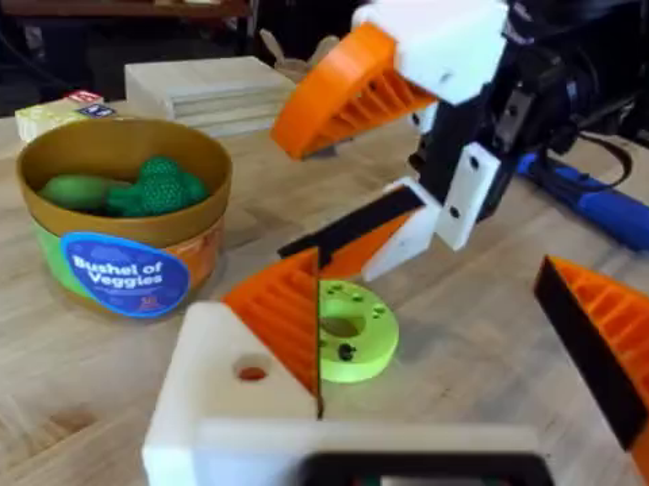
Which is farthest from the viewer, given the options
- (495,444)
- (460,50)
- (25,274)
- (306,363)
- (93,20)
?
(93,20)

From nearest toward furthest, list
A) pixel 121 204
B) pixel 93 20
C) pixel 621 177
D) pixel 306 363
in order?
pixel 306 363 → pixel 121 204 → pixel 621 177 → pixel 93 20

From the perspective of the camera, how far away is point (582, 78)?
268 mm

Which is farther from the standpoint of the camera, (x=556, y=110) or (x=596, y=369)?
(x=556, y=110)

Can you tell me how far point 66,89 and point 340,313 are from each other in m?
1.390

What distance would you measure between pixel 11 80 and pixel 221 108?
7.310ft

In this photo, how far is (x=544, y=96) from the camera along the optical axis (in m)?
0.229

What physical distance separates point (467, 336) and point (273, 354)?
0.318 m

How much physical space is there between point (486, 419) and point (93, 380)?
26.3cm

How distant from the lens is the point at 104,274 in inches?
12.19

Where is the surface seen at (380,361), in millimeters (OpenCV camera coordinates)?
(39, 83, 345)

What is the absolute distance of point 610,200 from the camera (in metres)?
0.576

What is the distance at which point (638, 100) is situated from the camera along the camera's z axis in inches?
11.72

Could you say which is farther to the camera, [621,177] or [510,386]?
[621,177]

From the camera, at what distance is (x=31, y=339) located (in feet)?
1.064

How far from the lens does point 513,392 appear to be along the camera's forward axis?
14.41 inches

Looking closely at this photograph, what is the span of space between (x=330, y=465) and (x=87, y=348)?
0.956 ft

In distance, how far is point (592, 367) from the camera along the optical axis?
0.140m

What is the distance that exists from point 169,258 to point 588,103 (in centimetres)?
26.1

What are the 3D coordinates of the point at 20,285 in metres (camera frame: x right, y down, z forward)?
(-0.224, 0.031, 0.359)

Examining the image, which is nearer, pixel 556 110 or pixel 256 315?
pixel 256 315

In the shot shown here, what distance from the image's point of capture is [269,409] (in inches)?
3.87

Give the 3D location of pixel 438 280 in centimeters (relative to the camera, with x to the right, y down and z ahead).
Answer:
(10.5, 3.4, 45.6)
